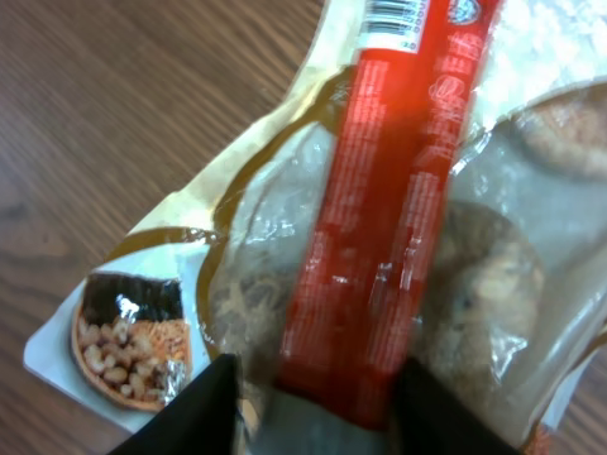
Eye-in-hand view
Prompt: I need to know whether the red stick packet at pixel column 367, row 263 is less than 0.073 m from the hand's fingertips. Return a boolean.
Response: True

